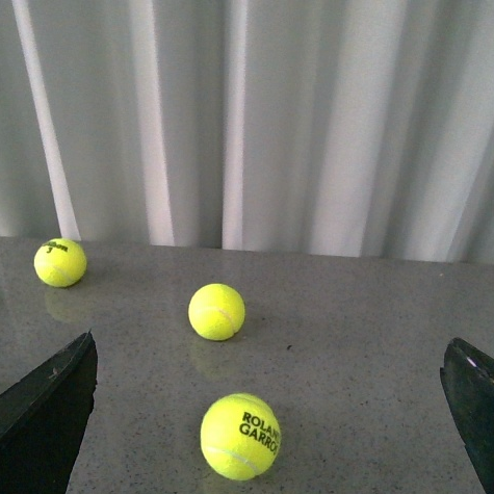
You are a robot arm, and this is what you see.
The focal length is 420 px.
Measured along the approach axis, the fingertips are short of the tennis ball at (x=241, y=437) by 132 millimeters.
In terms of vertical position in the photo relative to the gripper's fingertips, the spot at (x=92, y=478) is further down.
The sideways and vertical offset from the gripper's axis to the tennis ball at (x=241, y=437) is 1 millimeter to the right and 215 millimeters down.
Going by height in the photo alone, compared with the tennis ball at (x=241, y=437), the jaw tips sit higher.
